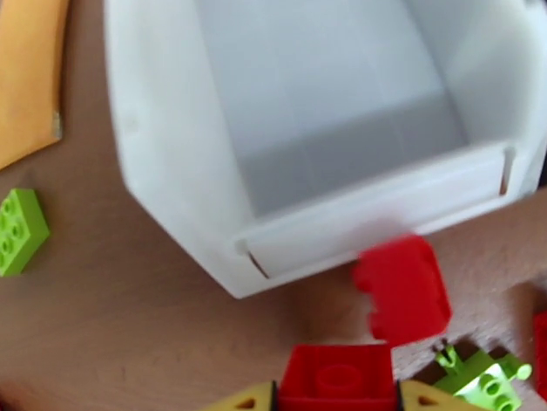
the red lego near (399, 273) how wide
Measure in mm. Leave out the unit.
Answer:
24
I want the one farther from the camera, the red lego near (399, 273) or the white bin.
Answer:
white bin
